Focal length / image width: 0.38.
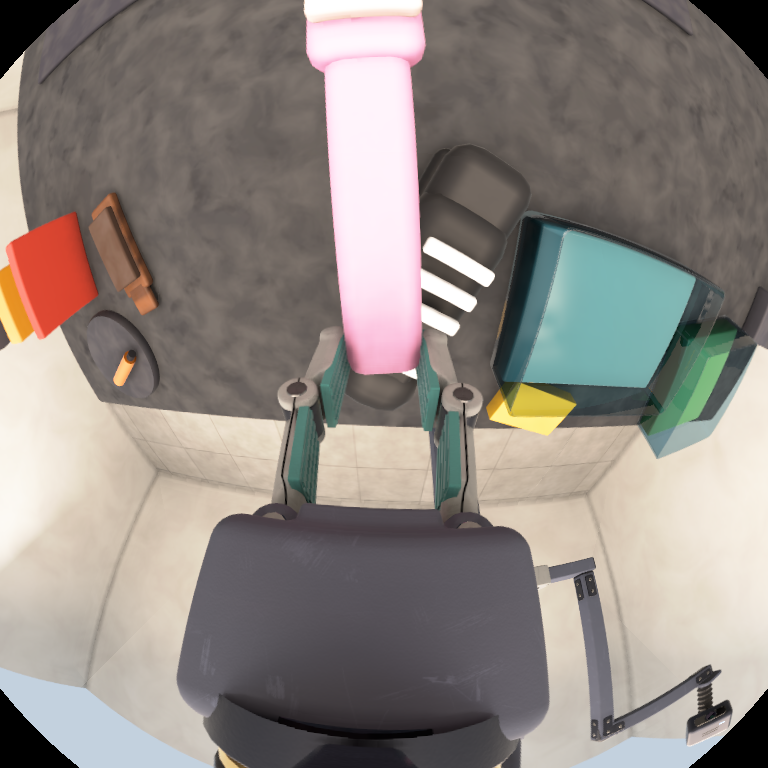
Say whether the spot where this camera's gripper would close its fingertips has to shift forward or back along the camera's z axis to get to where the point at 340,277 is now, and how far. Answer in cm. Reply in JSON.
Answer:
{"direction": "back", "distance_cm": 2.2}

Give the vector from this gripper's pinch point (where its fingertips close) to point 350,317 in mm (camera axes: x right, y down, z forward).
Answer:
(-13, -19, -15)

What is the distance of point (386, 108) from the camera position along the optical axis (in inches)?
3.01

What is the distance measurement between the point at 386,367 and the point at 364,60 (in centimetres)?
13.6

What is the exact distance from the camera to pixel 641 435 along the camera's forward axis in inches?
59.58

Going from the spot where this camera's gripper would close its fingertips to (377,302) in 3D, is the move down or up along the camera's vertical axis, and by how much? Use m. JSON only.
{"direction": "up", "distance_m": 0.025}

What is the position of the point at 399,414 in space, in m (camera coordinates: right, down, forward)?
(0.025, 0.049, 0.468)

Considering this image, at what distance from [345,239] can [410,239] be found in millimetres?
25

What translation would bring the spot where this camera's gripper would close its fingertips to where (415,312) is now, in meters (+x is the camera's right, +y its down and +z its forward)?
(0.014, -0.022, -0.015)

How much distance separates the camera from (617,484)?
170.1 centimetres

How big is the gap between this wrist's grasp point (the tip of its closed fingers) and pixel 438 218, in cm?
14.8

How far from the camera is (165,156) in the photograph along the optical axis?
0.693 ft

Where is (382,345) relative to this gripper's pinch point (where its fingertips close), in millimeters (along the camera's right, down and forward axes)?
(0, -8, -10)

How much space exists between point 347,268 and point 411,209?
0.03 meters

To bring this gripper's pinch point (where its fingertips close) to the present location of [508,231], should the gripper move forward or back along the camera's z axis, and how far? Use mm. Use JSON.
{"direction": "forward", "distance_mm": 84}

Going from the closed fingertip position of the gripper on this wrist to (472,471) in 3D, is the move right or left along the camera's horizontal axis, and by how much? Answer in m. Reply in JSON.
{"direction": "right", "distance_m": 0.028}

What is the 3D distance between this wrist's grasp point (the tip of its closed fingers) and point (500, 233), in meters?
0.17

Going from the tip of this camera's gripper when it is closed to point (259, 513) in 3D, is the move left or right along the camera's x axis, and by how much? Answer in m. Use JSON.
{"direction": "left", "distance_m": 0.031}

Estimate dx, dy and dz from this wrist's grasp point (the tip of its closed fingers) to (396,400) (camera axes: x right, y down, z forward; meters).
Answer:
(0.013, 0.025, 0.157)

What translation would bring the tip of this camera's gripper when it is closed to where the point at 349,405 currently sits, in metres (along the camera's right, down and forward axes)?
(-0.053, 0.042, 0.324)
